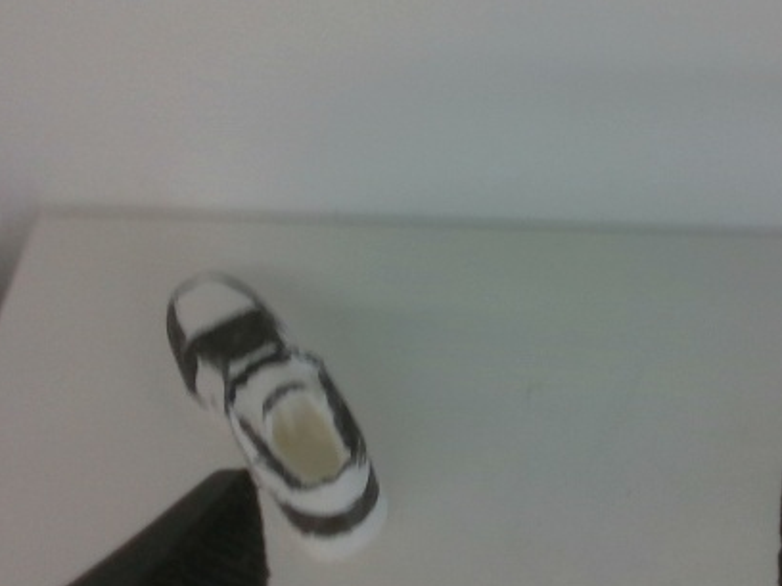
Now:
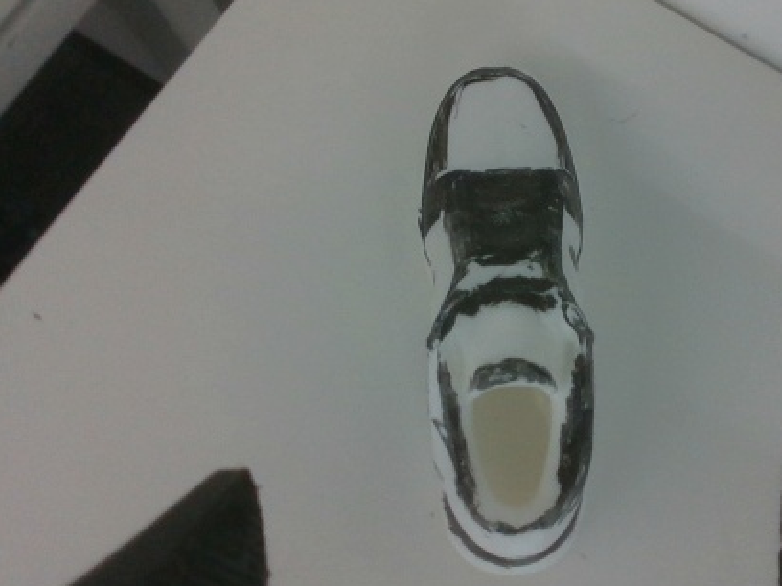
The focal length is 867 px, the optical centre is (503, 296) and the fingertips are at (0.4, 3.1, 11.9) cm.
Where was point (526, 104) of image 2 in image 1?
[221, 289]
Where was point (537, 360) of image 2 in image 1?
[293, 380]
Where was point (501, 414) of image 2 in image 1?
[291, 425]
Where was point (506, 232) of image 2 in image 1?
[244, 343]
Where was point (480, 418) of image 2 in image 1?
[279, 435]
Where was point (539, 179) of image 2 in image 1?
[249, 316]
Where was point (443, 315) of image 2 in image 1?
[228, 396]
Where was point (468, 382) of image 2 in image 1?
[261, 418]
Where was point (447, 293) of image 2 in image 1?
[225, 388]
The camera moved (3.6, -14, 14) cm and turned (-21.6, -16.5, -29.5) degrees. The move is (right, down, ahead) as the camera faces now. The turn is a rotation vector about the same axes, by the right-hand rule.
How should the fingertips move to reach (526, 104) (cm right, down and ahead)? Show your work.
Match in image 1: (221, 289)
Lens distortion: small
Corrected for the turn = (221, 289) rotated by (21.6, 16.5, 29.5) degrees = (586, -120)
Shift in y = -120 - 104 = -224 px
Pixels from centre = -120 - 296 = -416 px
Depth = (focal length * move down - pixels from centre * move ahead) / shift = (867 * (-14) - (-416) * 14) / (-224) = (-12138 - (-5824)) / (-224) = -6314 / (-224) = 28.2 cm
Right of the camera = (x - centre x) * depth / focal length = (526 - 503) * 28.2 / 867 = 0.7 cm
Down from the camera = (y - centre y) * depth / focal length = (104 - 296) * 28.2 / 867 = -6.2 cm
From the fingertips = (right, down, depth) - fingertips = (0.7, -6.2, 28.2) - (0.4, 3.1, 11.9) = (0.3, -9.3, 16.3) cm
If I closed now, would that point be between the fingertips? no
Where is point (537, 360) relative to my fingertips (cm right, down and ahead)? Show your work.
Match in image 1: (293, 380)
Lens distortion: small
Corrected for the turn = (293, 380) rotated by (21.6, 16.5, 29.5) degrees = (606, 7)
Shift in y = 7 - 360 = -353 px
Pixels from centre = 7 - 296 = -289 px
Depth = (focal length * move down - pixels from centre * move ahead) / shift = (867 * (-14) - (-289) * 14) / (-353) = (-12138 - (-4046)) / (-353) = -8092 / (-353) = 22.9 cm
Right of the camera = (x - centre x) * depth / focal length = (537 - 503) * 22.9 / 867 = 0.9 cm
Down from the camera = (y - centre y) * depth / focal length = (360 - 296) * 22.9 / 867 = 1.7 cm
From the fingertips = (right, down, depth) - fingertips = (0.9, 1.7, 22.9) - (0.4, 3.1, 11.9) = (0.5, -1.4, 11.0) cm
If I closed now, would that point be between the fingertips? no
